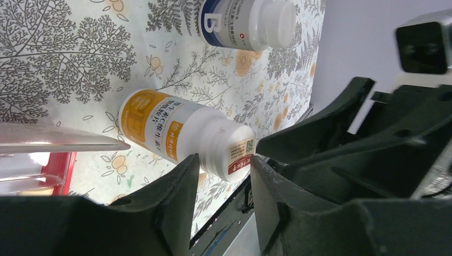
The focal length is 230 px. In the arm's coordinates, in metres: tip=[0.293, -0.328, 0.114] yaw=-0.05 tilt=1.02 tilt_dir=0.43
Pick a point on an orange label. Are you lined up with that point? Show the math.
Orange label: at (176, 133)
Going straight down, the gripper lands at: (223, 159)
Error right in the image ≈ -0.007 m
Error up in the image ≈ 0.011 m
Image right, in the arm's axes = (cos(yaw), sin(yaw)) = (cos(-0.05), sin(-0.05)) = (0.999, -0.050)
Image up, in the arm's axes = (-sin(yaw), cos(yaw)) = (0.050, 0.999)
Move = error right × image right + error up × image up = -0.007 × (0.999, -0.050) + 0.011 × (0.050, 0.999) = (-0.006, 0.011) m
Goal = tip + move = (0.293, -0.328) + (-0.006, 0.011) = (0.287, -0.317) m
Distance to move = √((-0.006)² + 0.011²) = 0.013 m
Lined up (within 0.02 m)? 0.013 < 0.02, so yes
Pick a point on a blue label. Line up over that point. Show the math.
Blue label: at (248, 24)
Going straight down, the gripper lands at: (223, 159)
Error right in the image ≈ 0.090 m
Error up in the image ≈ 0.077 m
Image right, in the arm's axes = (cos(yaw), sin(yaw)) = (cos(-0.05), sin(-0.05)) = (0.999, -0.050)
Image up, in the arm's axes = (-sin(yaw), cos(yaw)) = (0.050, 0.999)
Move = error right × image right + error up × image up = 0.090 × (0.999, -0.050) + 0.077 × (0.050, 0.999) = (0.094, 0.072) m
Goal = tip + move = (0.293, -0.328) + (0.094, 0.072) = (0.387, -0.256) m
Distance to move = √(0.094² + 0.072²) = 0.118 m
Lined up already (within 0.02 m)? 0.118 ≥ 0.02, so no
